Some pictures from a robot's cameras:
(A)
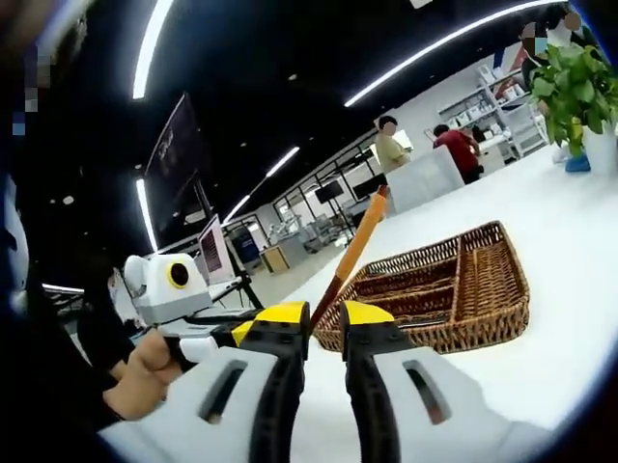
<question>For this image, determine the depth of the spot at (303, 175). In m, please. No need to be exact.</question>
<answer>5.60 m</answer>
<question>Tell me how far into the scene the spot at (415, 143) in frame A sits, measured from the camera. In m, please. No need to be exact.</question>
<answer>4.28 m</answer>
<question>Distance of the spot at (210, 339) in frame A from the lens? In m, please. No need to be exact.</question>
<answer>0.11 m</answer>
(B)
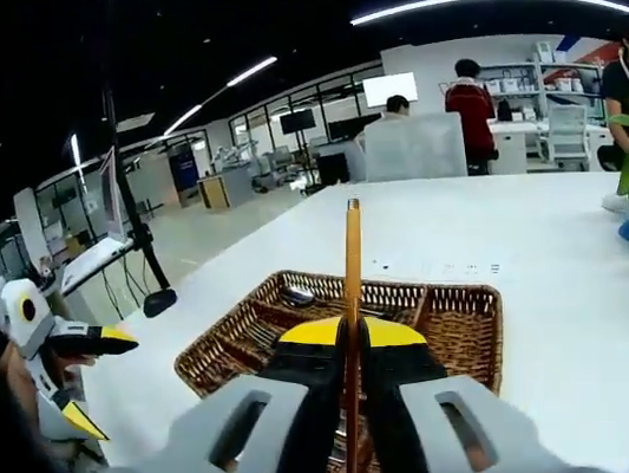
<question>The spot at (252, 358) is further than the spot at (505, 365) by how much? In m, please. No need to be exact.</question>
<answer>0.08 m</answer>
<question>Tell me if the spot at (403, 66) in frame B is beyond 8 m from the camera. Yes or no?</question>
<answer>no</answer>
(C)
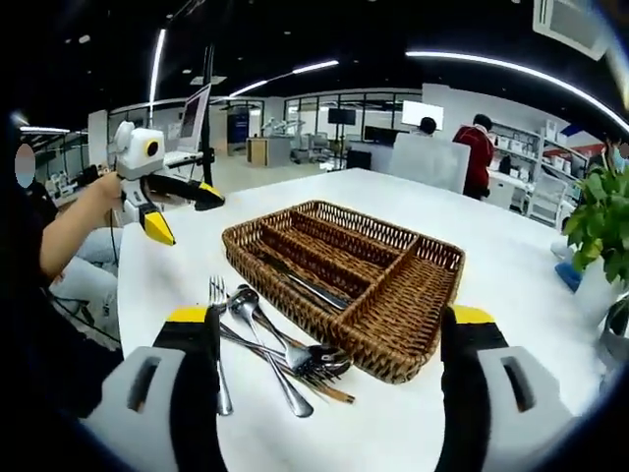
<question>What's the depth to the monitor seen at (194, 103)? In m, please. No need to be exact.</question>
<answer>0.59 m</answer>
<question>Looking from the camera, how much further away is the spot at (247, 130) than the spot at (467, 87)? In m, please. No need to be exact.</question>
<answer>2.39 m</answer>
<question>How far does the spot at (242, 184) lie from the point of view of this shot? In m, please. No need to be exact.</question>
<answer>3.28 m</answer>
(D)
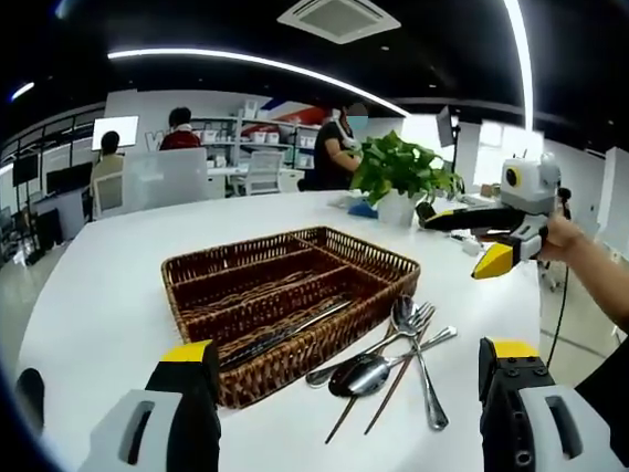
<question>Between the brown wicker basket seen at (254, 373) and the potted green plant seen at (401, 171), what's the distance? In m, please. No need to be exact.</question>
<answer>0.66 m</answer>
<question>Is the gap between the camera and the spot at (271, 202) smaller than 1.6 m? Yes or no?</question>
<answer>yes</answer>
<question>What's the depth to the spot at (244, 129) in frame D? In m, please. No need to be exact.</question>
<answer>3.67 m</answer>
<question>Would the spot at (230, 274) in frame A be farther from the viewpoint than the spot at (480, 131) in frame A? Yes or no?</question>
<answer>no</answer>
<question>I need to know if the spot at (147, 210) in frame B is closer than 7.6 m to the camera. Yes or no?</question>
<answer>yes</answer>
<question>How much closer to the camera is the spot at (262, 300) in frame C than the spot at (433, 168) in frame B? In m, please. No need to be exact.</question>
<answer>0.64 m</answer>
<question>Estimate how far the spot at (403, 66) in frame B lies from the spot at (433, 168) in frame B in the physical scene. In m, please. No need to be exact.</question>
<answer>4.29 m</answer>
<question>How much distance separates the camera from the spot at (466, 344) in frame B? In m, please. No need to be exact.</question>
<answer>0.23 m</answer>
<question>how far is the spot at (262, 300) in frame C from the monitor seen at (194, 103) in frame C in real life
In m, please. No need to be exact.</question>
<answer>0.77 m</answer>
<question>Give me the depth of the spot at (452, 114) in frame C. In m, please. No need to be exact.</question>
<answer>3.56 m</answer>
